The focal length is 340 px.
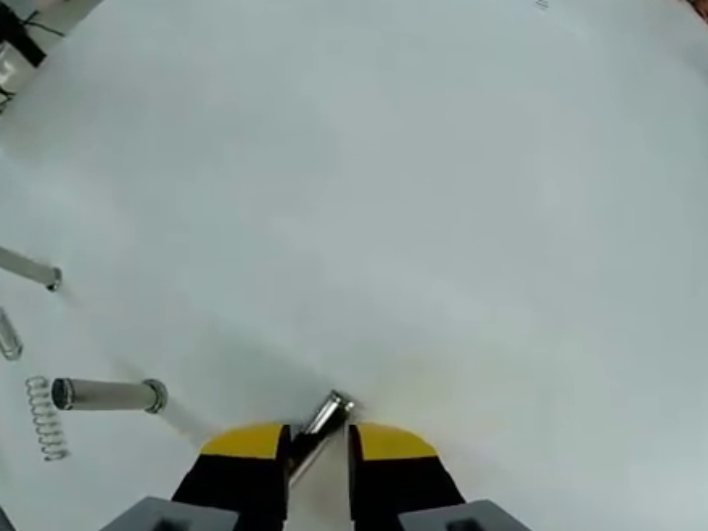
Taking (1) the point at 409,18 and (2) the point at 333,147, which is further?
(1) the point at 409,18

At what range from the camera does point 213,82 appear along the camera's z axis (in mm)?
192

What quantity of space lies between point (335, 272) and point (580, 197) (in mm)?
129

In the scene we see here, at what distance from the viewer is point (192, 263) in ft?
0.487

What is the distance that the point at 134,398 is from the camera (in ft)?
0.373

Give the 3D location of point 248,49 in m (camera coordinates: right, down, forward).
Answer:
(-0.070, -0.158, 0.202)

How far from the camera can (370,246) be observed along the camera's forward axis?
0.469 ft

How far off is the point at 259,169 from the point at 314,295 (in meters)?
0.072

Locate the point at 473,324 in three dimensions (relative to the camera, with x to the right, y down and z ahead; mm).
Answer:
(48, 23, 129)

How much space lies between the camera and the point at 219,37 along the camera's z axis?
214mm

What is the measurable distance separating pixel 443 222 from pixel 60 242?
9.16 inches

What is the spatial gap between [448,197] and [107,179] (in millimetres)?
206

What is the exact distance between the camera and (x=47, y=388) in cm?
13.1

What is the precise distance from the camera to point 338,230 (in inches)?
5.78

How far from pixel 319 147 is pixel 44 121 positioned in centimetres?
33.0

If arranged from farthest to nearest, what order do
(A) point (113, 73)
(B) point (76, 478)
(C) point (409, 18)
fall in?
1. (A) point (113, 73)
2. (C) point (409, 18)
3. (B) point (76, 478)

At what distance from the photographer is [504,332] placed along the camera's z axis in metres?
0.127

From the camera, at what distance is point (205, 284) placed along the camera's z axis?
0.144m

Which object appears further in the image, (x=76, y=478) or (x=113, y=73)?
(x=113, y=73)

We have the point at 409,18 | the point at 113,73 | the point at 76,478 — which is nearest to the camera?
the point at 76,478

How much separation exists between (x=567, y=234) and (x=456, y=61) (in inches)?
4.80

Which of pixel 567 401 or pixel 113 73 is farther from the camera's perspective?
pixel 113 73

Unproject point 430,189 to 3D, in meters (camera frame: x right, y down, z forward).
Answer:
(0.035, -0.034, 0.150)
